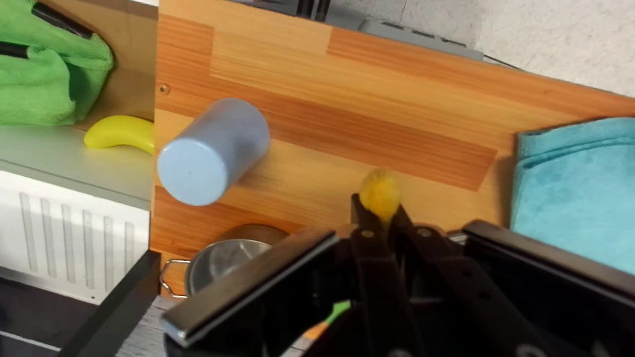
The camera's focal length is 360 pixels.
1. What's nearer the camera in this picture, the point at (493, 161) or the point at (256, 283)?
The point at (256, 283).
2. Is the distance from the camera to the point at (78, 217) smaller than the distance from the camera to the point at (516, 212)? Answer yes or no.
No.
3. Work out how far the point at (418, 147) is from the camera's viewpoint.
23.4 cm.
